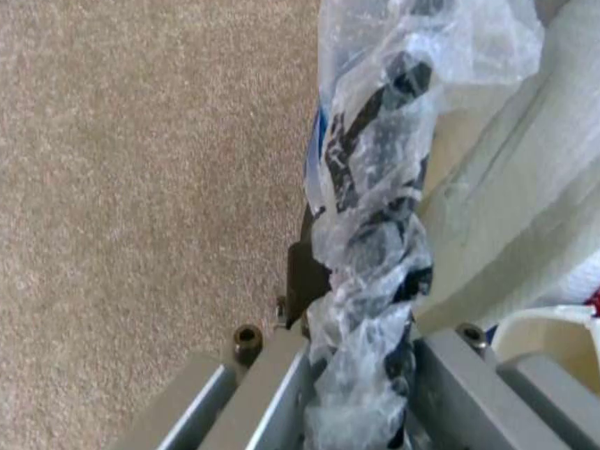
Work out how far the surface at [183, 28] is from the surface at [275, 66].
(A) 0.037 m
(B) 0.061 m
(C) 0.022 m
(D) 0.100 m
D
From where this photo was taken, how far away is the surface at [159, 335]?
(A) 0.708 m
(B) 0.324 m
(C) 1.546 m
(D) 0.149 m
B
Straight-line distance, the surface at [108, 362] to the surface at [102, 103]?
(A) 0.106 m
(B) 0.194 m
B
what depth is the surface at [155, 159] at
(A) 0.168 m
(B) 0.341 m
B
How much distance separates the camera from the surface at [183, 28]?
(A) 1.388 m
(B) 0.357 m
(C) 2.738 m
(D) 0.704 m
B
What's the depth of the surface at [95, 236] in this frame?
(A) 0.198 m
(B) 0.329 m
B
